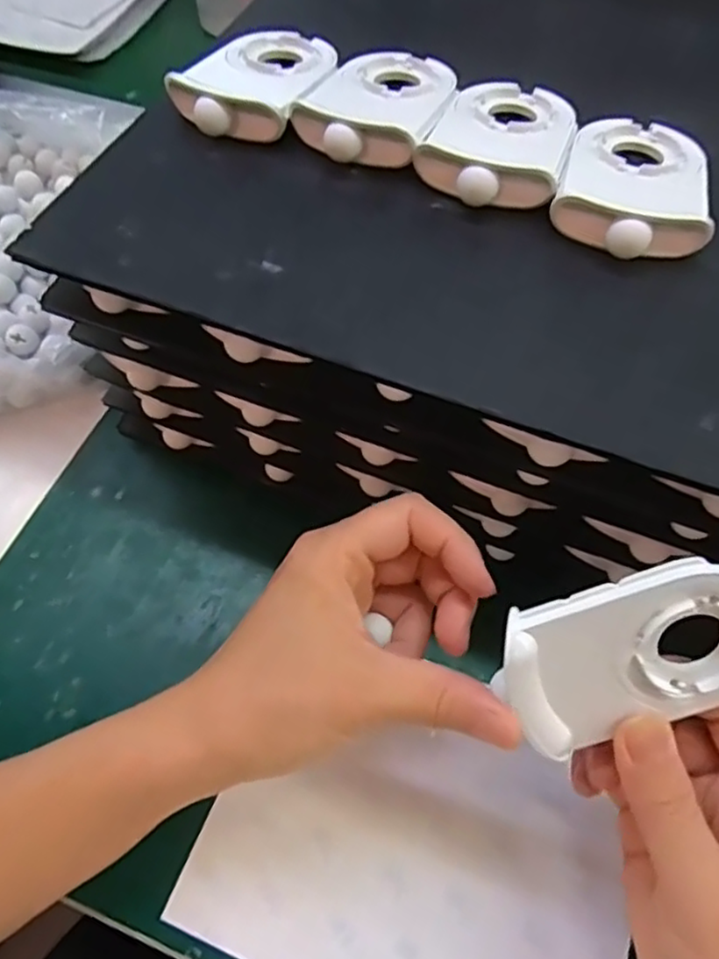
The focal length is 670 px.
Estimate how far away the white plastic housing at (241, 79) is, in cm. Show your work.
Edge pixels: (190, 122), (334, 49)
True size ≈ 7.4 cm
Apparent size = √((334 - 190)² + (122 - 49)²) = 161 px
Distance from the camera = focal length · true size / apparent size = 670 · 7.4 / 161 = 30.8 cm
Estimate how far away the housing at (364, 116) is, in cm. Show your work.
Edge pixels: (293, 108), (445, 107)
True size ≈ 6.8 cm
Apparent size = √((445 - 293)² + (108 - 107)²) = 152 px
Distance from the camera = focal length · true size / apparent size = 670 · 6.8 / 152 = 30.0 cm
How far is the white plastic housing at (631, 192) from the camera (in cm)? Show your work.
Edge pixels: (550, 204), (709, 203)
True size ≈ 6.4 cm
Apparent size = √((709 - 550)² + (204 - 203)²) = 159 px
Distance from the camera = focal length · true size / apparent size = 670 · 6.4 / 159 = 27.0 cm
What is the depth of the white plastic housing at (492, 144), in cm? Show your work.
Edge pixels: (418, 146), (571, 145)
True size ≈ 6.5 cm
Apparent size = √((571 - 418)² + (146 - 145)²) = 153 px
Distance from the camera = focal length · true size / apparent size = 670 · 6.5 / 153 = 28.5 cm
